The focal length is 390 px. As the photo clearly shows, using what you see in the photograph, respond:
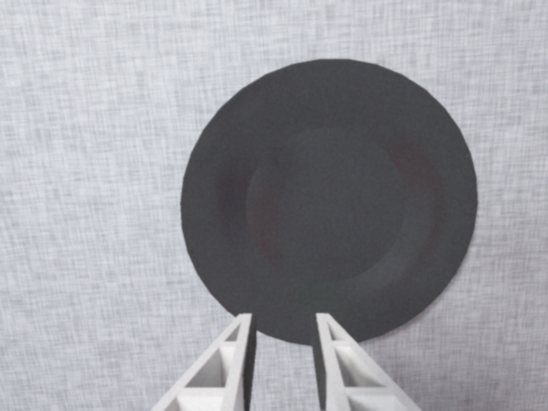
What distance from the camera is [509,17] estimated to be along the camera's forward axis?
280 mm

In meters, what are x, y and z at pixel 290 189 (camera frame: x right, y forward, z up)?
(0.013, 0.305, 0.012)

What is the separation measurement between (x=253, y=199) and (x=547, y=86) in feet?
0.77

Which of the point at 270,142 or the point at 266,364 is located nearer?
the point at 270,142

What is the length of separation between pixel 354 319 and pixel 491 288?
121 mm

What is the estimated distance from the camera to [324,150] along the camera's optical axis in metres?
0.30

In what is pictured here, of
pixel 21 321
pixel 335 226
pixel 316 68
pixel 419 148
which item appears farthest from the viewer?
pixel 21 321

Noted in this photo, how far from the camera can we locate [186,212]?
291 millimetres

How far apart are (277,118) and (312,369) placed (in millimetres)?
221

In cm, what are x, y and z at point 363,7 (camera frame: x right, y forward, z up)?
(6.3, 27.8, 14.0)

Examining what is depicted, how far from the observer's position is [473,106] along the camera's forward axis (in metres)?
0.29

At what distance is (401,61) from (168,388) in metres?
0.34

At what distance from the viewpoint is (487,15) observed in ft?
0.92

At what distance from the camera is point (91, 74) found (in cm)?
28.8

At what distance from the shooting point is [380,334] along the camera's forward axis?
31.5cm

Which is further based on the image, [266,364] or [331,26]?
[266,364]

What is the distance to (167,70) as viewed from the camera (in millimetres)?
287
